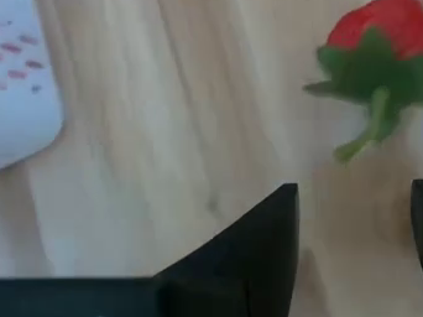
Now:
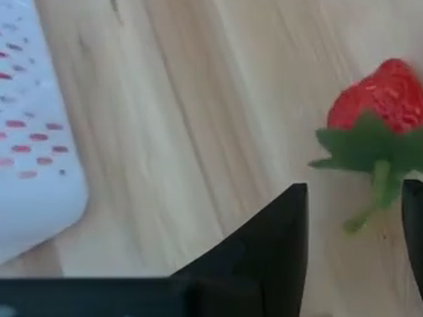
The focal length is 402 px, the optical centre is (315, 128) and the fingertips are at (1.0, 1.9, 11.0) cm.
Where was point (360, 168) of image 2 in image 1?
[357, 94]
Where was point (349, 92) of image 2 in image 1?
[352, 13]
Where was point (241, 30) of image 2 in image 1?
out of view
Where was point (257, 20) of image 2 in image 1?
out of view
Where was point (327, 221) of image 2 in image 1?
[317, 149]
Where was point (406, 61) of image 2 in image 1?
out of view
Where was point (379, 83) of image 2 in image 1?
[385, 7]
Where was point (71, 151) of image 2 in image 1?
[45, 68]
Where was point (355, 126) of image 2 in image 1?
[357, 47]
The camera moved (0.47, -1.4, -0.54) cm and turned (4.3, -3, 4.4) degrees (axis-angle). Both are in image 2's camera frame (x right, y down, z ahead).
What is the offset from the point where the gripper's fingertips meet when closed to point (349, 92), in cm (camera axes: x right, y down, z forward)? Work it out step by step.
Same point in image 1: (352, 13)
Lens distortion: small
Corrected for the turn = (352, 13) rotated by (-4.3, 3, -4.4) degrees = (365, 41)
Shift in y = 41 − 92 = -51 px
Pixels from centre = 41 − 128 = -87 px
Depth = (focal length × move down − pixels from centre × move ahead) / shift = (402 × (-1.4) − (-87) × (-0.54)) / (-51) = (-562.8 − 46.98) / (-51) = -609.78 / (-51) = 12.0 cm
Right of the camera = (x − centre x) × depth / focal length = (349 − 315) × 12.0 / 402 = 1.0 cm
Down from the camera = (y − centre y) × depth / focal length = (92 − 128) × 12.0 / 402 = -1.1 cm
From the fingertips = (right, down, depth) − fingertips = (1.0, -1.1, 12.0) − (1.0, 1.9, 11.0) = (0.0, -3.0, 1.0) cm
Between the fingers? no
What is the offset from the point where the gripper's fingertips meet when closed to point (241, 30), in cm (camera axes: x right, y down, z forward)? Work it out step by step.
Same point in image 1: out of view, so can't triangulate
Depth ≈ 15.9 cm
Right of the camera = (x − centre x) × depth / focal length = (241 − 315) × 15.9 / 402 = -2.9 cm
Down from the camera = (y − centre y) × depth / focal length = (30 − 128) × 15.9 / 402 = -3.9 cm
From the fingertips = (right, down, depth) − fingertips = (-2.9, -3.9, 15.9) − (1.0, 1.9, 11.0) = (-3.9, -5.8, 4.9) cm
Between the fingers? no
